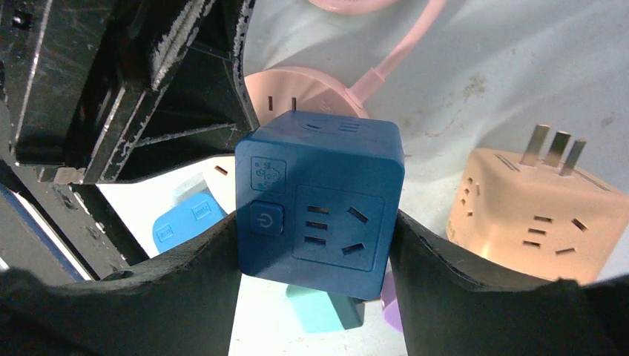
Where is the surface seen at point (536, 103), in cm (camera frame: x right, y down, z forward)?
(11.8, -4.0, 17.1)

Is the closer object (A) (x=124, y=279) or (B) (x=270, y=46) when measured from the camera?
(A) (x=124, y=279)

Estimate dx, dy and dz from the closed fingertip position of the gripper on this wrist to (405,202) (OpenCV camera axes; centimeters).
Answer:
(5.7, -0.3, 5.5)

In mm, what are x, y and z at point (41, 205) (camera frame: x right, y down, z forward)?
(-225, 22, 258)

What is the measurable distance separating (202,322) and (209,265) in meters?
0.02

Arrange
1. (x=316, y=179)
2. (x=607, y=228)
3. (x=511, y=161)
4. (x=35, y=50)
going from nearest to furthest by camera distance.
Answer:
1. (x=35, y=50)
2. (x=316, y=179)
3. (x=607, y=228)
4. (x=511, y=161)

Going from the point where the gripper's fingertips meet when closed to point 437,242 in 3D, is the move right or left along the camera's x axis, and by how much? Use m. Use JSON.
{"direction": "right", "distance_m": 0.038}

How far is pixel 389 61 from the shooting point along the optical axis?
176 millimetres

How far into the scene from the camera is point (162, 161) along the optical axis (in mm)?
130

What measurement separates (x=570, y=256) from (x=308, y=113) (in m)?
0.14

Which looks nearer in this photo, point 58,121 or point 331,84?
point 58,121

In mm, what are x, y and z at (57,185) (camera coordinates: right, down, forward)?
(-204, 6, 248)

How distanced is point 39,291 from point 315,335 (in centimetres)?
25.2

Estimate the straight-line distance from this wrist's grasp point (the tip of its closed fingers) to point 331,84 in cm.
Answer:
6.9

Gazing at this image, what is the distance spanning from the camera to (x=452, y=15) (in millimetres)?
162

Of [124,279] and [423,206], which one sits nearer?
[124,279]

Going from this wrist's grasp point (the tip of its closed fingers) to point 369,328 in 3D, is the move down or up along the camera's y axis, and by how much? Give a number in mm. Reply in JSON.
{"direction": "down", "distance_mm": 99}

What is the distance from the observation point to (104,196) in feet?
0.82

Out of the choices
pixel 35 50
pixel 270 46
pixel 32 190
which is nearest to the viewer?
pixel 35 50

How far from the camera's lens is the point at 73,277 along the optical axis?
281mm

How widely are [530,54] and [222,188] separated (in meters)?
0.18

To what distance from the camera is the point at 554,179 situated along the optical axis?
0.14 metres

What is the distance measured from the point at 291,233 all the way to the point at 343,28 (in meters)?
0.12

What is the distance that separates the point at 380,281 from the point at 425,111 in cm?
10.7

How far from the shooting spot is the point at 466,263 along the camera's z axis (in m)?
0.08

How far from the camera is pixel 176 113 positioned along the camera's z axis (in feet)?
0.39

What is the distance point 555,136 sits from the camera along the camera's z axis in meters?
0.17
